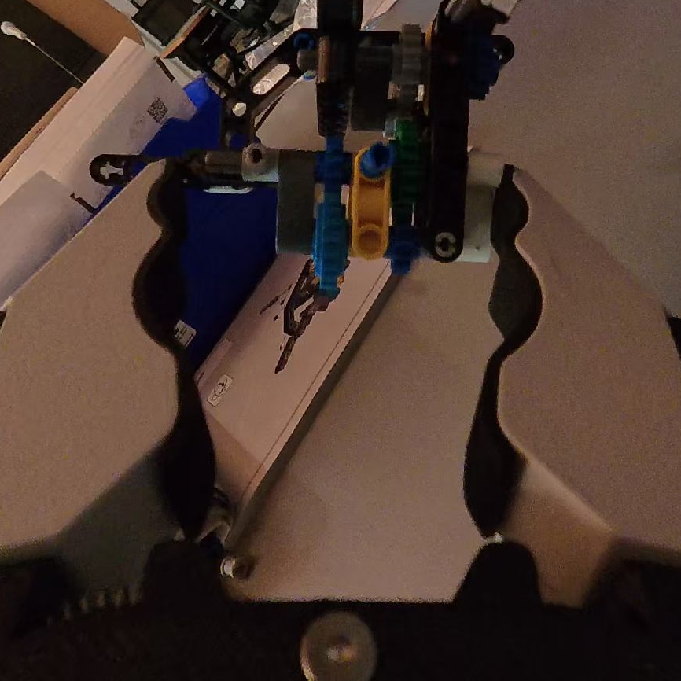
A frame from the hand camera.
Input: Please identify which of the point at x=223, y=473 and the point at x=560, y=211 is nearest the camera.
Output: the point at x=560, y=211
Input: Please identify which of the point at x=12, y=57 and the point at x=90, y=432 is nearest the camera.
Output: the point at x=90, y=432
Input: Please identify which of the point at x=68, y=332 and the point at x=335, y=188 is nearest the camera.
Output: the point at x=68, y=332
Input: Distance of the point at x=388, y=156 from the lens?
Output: around 122 mm
